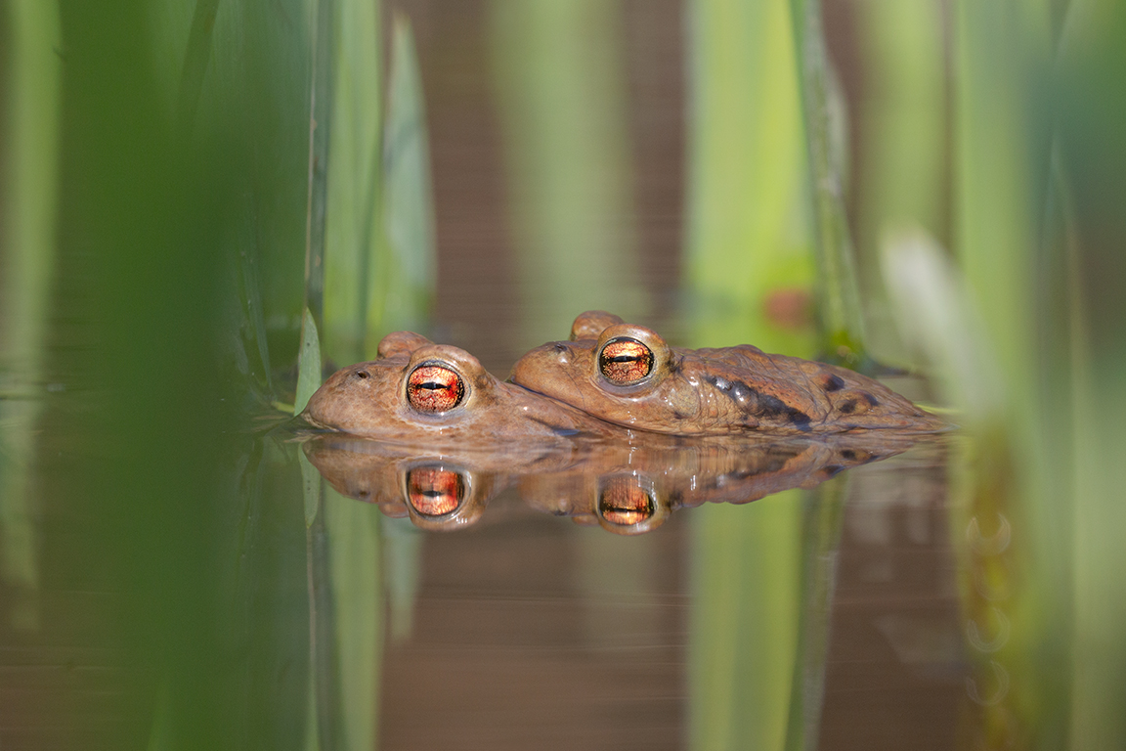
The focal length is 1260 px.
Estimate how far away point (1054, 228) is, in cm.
12.3
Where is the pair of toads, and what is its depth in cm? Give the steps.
Pixel: (600, 392)
Edge pixels: (317, 392), (942, 423)
Size in pixels = √((942 - 317)² + (423 - 392)²) = 626 px
Physical size ≈ 10.0 cm
Depth = focal length × physical size / size in pixels = 1260 × 10.0 / 626 = 20.1 cm
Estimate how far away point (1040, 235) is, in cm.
12.4
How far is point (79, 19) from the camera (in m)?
0.14
